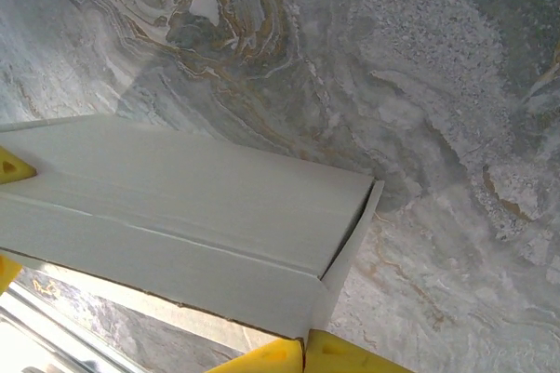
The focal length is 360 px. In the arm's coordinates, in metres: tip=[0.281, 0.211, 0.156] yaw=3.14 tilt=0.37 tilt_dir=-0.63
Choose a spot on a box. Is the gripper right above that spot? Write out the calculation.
Box: at (186, 206)
Where the gripper would land: (369, 221)
Error right in the picture ~ -0.057 m
Error up in the picture ~ 0.029 m
Picture right, in the arm's axes = (cos(yaw), sin(yaw)) = (cos(3.14), sin(3.14)) = (-1.000, 0.002)
Picture up, in the arm's axes = (-sin(yaw), cos(yaw)) = (-0.002, -1.000)
Move = error right * picture right + error up * picture up = -0.057 * (-1.000, 0.002) + 0.029 * (-0.002, -1.000) = (0.057, -0.029) m
Target = tip + move = (0.281, 0.211) + (0.057, -0.029) = (0.338, 0.182) m
Distance to move = sqrt(0.057**2 + (-0.029)**2) = 0.064 m
Lined up (within 0.02 m)? 0.064 >= 0.02, so no
